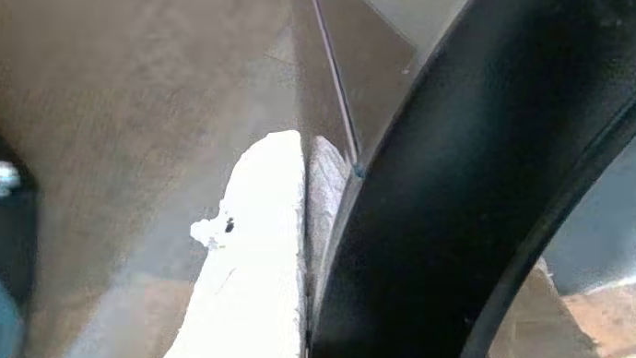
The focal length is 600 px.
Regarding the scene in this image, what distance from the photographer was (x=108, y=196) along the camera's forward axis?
77.6 centimetres

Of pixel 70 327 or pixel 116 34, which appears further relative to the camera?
pixel 70 327

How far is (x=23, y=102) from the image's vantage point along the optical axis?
0.732 m

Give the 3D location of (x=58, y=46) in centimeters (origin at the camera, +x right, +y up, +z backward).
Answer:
(-31.2, 15.8, -71.3)

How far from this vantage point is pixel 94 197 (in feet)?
2.545

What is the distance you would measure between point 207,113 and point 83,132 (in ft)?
0.522

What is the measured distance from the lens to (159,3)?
2.311 feet

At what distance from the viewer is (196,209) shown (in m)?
0.787

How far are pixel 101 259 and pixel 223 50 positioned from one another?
1.077 ft

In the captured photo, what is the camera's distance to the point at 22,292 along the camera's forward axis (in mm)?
738

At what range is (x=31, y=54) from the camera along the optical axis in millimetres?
715

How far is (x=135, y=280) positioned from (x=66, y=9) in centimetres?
35.9

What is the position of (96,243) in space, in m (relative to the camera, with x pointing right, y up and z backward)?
(-0.298, -0.086, -0.795)

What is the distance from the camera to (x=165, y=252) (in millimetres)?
801

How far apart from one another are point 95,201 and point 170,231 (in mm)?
104

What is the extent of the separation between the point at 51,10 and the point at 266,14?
0.253 m

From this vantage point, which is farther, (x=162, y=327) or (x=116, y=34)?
(x=162, y=327)

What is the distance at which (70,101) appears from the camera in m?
0.734

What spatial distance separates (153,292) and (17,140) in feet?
0.869

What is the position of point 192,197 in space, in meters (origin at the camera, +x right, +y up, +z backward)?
(-0.166, -0.025, -0.780)
